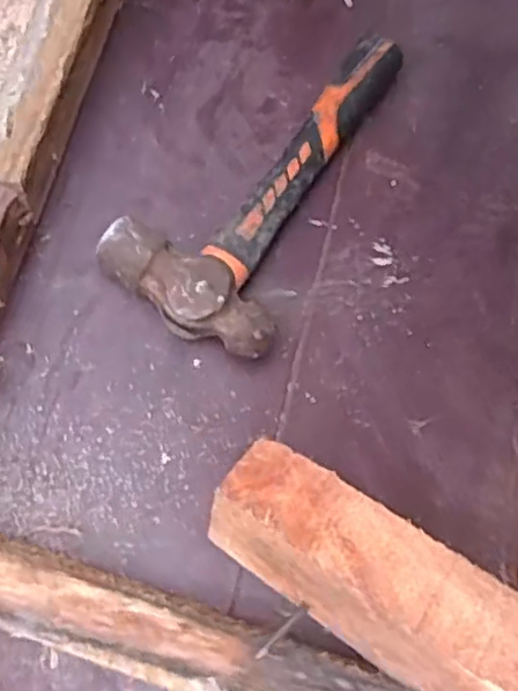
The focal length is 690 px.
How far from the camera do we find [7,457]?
0.400 meters

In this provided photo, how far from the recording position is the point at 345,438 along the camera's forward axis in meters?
0.435

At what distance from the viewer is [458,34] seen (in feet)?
1.745

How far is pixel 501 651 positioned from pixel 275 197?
0.901 feet

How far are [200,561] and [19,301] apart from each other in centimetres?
19.1

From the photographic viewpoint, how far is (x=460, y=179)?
19.65 inches

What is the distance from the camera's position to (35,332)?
420 mm

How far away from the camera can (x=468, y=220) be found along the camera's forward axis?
49.4cm

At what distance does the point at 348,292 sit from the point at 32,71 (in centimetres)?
24.3

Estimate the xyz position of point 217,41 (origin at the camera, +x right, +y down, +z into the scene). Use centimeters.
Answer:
(-3.1, -22.2, 49.1)

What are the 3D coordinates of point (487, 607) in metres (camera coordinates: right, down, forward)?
(0.084, 0.097, 0.281)

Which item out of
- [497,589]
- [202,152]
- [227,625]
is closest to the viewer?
[497,589]

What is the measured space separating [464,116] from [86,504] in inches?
14.59

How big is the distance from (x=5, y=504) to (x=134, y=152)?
0.242 m

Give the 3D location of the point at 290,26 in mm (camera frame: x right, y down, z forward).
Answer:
(21, -238, 507)

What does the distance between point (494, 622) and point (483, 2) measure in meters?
0.467

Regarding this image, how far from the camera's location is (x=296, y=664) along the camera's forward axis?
0.356m

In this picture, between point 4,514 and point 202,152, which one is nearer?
point 4,514

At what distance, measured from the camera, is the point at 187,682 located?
1.107 feet

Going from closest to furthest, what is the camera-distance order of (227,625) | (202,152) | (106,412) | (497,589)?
(497,589)
(227,625)
(106,412)
(202,152)

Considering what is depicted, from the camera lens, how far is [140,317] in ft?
1.421

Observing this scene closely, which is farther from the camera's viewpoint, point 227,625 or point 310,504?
point 227,625

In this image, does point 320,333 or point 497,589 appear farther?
point 320,333
